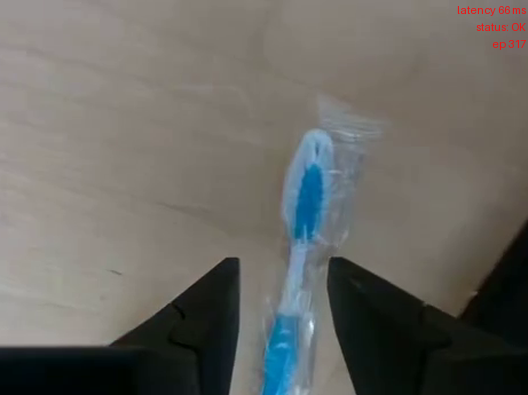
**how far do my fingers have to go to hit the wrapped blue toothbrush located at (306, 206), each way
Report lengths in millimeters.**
9mm right, 13mm up, 19mm forward

